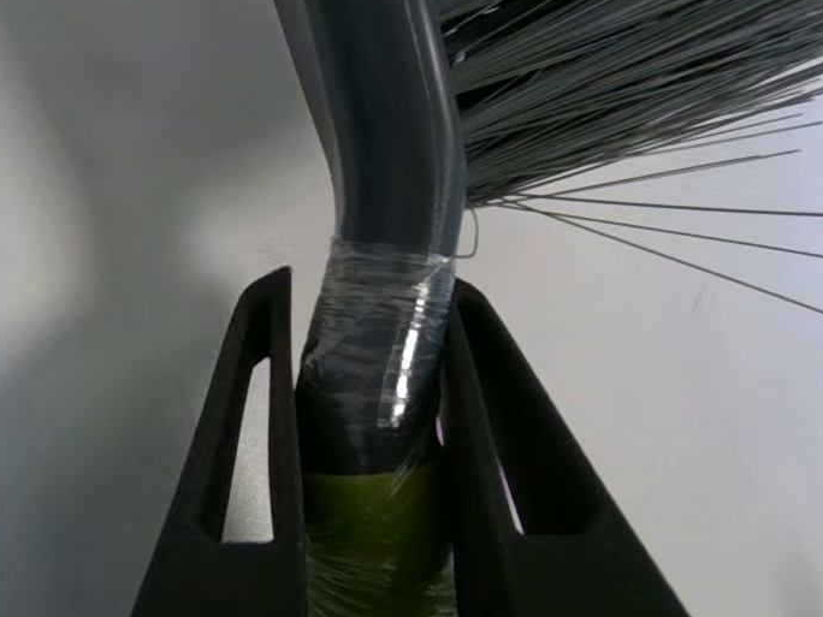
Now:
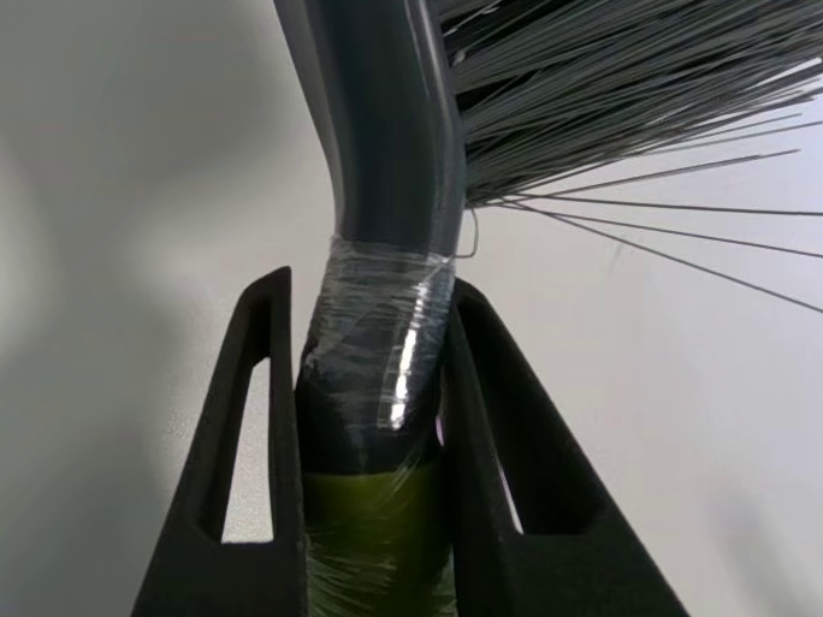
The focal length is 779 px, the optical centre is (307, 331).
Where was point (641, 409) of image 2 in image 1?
[707, 458]
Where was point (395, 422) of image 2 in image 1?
moved
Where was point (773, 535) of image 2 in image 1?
out of view
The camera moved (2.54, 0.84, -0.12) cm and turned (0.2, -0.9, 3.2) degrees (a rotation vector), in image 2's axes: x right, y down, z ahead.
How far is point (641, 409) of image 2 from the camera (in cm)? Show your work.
Same point in image 1: (707, 458)
Lens distortion: small
Corrected for the turn = (707, 458) rotated by (-0.2, 0.9, -3.2) degrees = (729, 439)
Parallax in x = 729 - 641 = 88 px
Pixels from centre = 729 - 307 = 422 px
Depth = (focal length * move right - pixels from centre * move ahead) / parallax = (779 * 2.54 - 422 * (-0.12)) / 88 = (1978.66 - (-50.64)) / 88 = 2029.3 / 88 = 23.1 cm
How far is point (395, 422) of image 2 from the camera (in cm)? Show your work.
Same point in image 1: it moved, so can't triangulate
Depth by eye ≈ 9.8 cm
